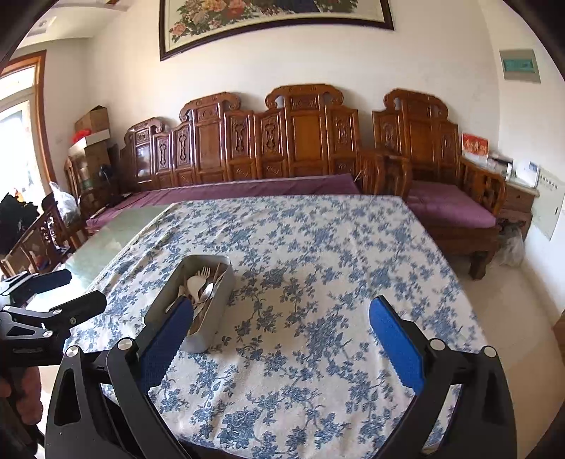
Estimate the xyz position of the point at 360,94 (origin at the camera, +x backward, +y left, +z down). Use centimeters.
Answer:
(-117.1, -53.8, -98.0)

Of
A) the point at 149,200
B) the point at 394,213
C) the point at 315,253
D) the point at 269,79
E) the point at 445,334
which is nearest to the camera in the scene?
the point at 445,334

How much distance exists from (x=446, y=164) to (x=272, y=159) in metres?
1.268

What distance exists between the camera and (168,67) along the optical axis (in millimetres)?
1196

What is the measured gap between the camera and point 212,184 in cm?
148.3

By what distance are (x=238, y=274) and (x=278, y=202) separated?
0.389 m

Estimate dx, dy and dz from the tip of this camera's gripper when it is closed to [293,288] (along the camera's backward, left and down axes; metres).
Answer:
(-0.302, -0.025, 0.066)

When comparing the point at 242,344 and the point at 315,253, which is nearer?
the point at 242,344

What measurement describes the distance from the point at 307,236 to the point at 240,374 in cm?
39.6

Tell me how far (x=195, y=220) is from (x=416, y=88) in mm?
1640

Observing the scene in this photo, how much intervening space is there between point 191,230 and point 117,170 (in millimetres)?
1731

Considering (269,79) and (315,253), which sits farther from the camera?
(269,79)

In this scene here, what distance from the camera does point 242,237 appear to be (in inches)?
24.17

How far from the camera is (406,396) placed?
21.1 cm

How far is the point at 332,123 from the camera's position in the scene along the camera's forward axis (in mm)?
1259

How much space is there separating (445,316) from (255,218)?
23.75 inches

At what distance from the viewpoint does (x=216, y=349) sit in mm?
322

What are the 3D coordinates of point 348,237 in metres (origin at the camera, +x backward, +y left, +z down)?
(-0.570, -0.183, -0.003)

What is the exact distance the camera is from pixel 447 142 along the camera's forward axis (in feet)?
3.631

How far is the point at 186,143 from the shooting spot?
4.845 feet

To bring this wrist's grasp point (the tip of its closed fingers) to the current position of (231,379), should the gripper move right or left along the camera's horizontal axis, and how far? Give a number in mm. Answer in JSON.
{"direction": "left", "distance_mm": 76}

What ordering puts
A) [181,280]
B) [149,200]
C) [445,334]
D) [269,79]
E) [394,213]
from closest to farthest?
[445,334]
[181,280]
[394,213]
[269,79]
[149,200]

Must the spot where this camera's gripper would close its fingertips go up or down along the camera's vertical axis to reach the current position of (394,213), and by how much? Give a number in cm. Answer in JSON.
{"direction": "up", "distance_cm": 12.2}

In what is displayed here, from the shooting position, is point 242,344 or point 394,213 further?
point 394,213

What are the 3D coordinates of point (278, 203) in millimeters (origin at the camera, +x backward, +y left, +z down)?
(-789, 9, -127)

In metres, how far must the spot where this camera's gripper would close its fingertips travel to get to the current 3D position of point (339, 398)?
0.228

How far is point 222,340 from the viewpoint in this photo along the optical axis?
336mm
